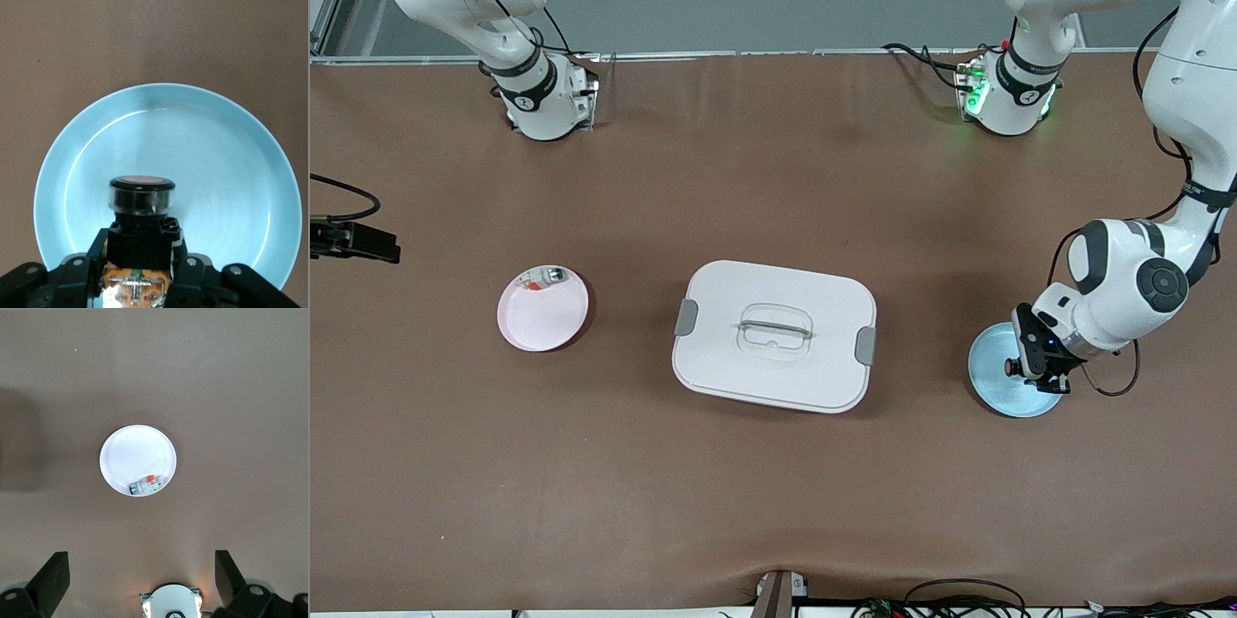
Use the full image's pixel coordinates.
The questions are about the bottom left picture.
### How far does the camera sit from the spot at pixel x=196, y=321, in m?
0.517 m from the camera.

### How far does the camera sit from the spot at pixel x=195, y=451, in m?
0.617 m from the camera.

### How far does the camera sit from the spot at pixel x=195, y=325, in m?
0.519 m from the camera.

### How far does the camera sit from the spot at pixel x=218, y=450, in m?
0.618 m from the camera.

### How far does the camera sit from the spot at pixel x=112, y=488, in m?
0.641 m from the camera.

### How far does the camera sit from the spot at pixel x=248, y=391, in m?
0.571 m from the camera.

